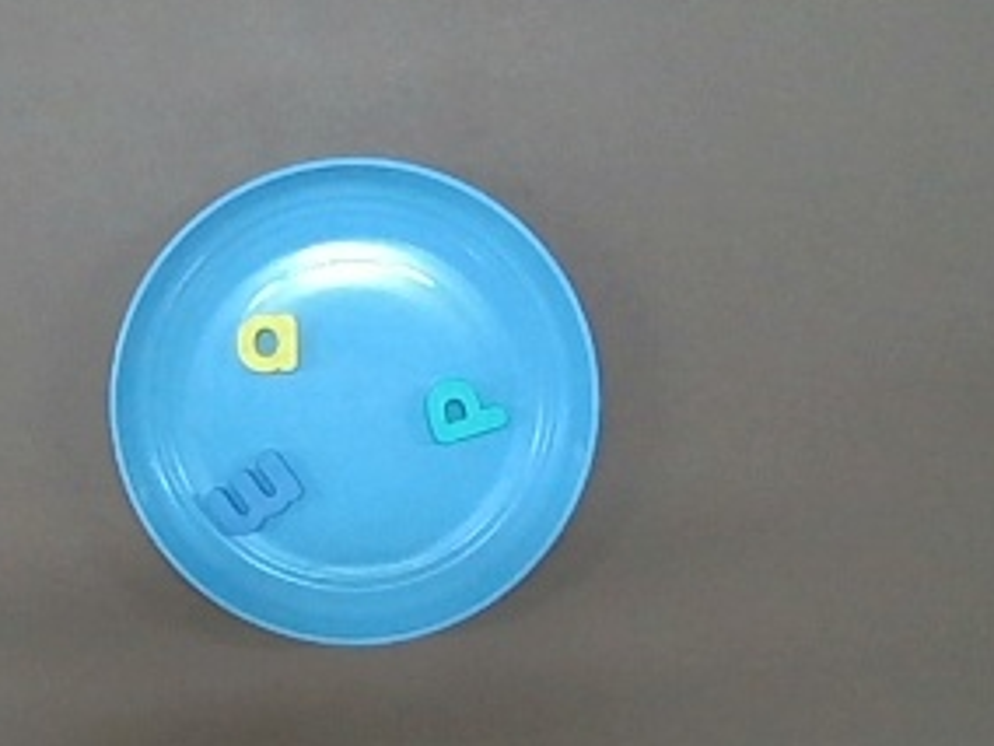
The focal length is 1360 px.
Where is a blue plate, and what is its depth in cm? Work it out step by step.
Pixel: (355, 373)
Edges: (110, 401), (596, 401)
Size in pixels = 596 − 110 = 486 px
Actual size ≈ 19.7 cm
Depth = focal length × actual size ÷ size in pixels = 1360 × 19.7 ÷ 486 = 55.1 cm
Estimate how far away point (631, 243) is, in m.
0.56
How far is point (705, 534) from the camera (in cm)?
57.9
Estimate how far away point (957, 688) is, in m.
0.59
